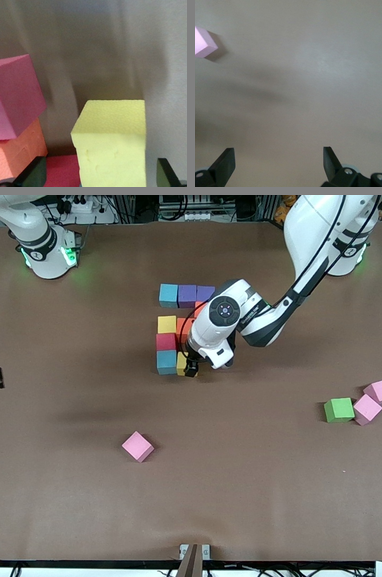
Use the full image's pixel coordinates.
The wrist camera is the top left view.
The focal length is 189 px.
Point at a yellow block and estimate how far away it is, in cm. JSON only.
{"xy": [110, 144], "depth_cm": 14.5}
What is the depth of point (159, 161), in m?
0.144
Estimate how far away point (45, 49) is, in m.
0.181
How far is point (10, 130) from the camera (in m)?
0.151
